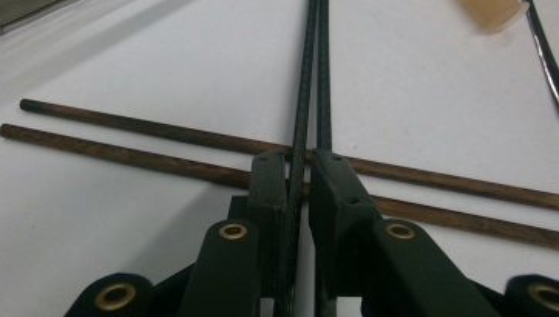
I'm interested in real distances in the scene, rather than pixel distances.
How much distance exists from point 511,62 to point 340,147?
0.122 m

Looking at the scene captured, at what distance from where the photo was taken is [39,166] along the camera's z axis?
0.371ft

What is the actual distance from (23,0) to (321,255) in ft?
0.493

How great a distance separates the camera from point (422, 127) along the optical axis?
0.508 ft

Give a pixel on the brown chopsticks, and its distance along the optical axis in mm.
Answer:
[170,133], 127 mm

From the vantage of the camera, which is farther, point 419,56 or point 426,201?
point 419,56

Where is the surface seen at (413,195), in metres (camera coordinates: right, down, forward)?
(0.054, 0.015, 0.138)

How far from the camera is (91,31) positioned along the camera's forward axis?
14.2cm

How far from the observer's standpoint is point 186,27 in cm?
15.4

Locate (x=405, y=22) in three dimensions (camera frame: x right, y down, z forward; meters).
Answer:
(0.069, -0.074, 0.185)

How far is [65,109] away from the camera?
121 mm

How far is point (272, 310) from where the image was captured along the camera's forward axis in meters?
0.088

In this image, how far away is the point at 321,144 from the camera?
0.129 m

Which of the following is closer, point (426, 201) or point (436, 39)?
point (426, 201)

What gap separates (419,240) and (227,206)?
7.1cm

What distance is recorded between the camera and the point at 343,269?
3.01 inches

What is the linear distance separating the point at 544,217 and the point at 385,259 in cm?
12.5
